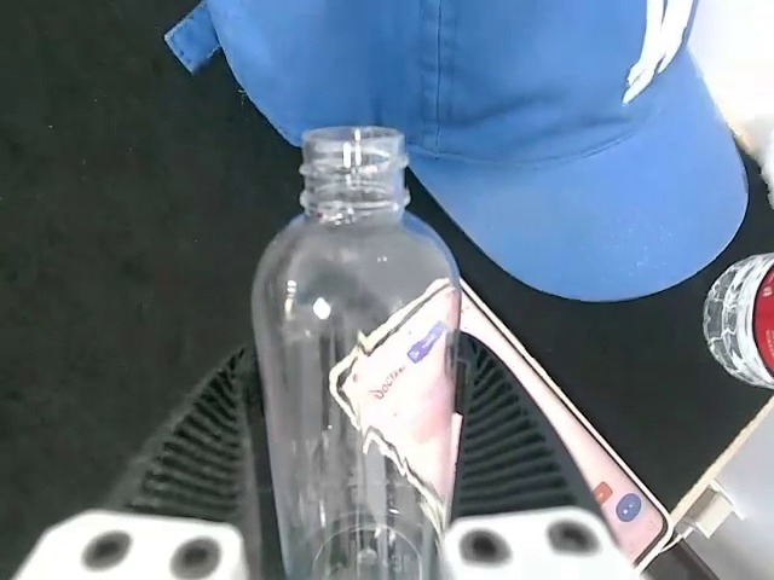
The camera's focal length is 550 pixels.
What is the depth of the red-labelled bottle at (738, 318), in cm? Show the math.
True size ≈ 5.4 cm
Edges: (738, 261), (738, 378)
Size in pixels = 378 - 261 = 117 px
Distance from the camera = focal length * true size / size in pixels = 550 * 5.4 / 117 = 25.4 cm
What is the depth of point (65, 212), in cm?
22.0
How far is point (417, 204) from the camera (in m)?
0.243
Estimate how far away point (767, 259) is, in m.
0.238
